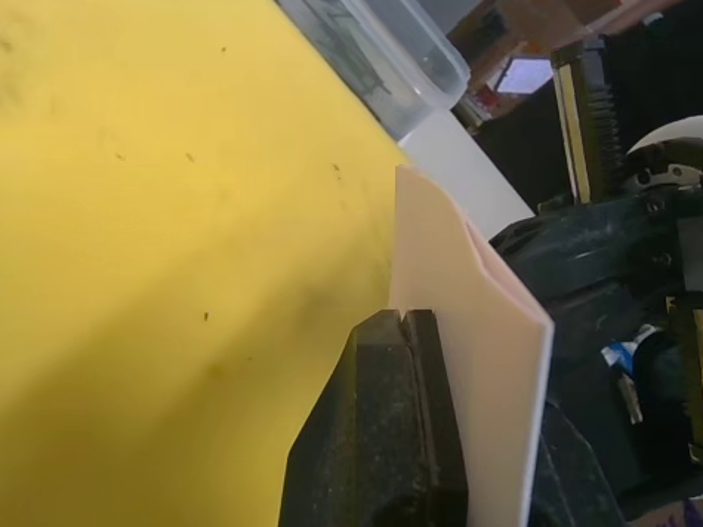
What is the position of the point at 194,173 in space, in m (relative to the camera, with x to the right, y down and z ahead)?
(-0.061, -0.035, 0.231)

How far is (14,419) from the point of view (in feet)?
0.441

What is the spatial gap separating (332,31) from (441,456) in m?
0.402

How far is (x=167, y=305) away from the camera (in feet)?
0.606

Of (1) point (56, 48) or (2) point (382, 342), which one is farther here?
(1) point (56, 48)

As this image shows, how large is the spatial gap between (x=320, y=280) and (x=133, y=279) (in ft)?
0.283

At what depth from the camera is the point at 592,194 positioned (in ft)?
0.544

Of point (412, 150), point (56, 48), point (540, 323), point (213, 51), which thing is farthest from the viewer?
point (412, 150)

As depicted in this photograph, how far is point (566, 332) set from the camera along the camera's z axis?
12.6cm

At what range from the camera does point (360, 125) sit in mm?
366

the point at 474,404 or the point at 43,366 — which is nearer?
the point at 474,404

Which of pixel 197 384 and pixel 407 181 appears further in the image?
pixel 197 384

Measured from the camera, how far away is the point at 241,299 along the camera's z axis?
0.209 m

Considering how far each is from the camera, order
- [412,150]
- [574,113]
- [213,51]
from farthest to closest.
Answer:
1. [412,150]
2. [213,51]
3. [574,113]

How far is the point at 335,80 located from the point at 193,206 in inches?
7.38

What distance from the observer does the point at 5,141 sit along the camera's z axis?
179 millimetres

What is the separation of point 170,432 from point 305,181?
0.507 feet

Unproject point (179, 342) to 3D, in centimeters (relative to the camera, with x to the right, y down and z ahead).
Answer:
(-5.3, 2.4, 18.0)

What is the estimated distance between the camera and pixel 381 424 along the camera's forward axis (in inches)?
2.52

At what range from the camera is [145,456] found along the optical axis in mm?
151

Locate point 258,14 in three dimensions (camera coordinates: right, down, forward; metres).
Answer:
(-0.055, -0.148, 0.351)

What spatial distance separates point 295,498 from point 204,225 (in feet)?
0.554
